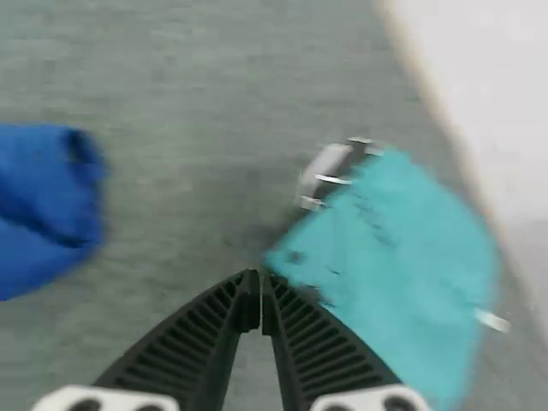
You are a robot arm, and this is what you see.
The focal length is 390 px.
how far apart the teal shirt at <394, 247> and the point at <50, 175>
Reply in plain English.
That's roughly 238 mm.
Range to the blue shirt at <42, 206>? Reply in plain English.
The blue shirt at <42, 206> sits about 236 mm away.
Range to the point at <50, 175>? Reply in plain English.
I'd say 243 mm.
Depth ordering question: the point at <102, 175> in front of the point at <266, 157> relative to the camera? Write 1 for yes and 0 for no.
1
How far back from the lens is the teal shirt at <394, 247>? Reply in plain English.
I'd estimate 289 mm.
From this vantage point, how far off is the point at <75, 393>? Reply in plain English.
70 mm, roughly.
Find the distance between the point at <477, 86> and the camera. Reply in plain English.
That's 434 mm.
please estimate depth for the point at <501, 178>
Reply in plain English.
Approximately 438 mm.
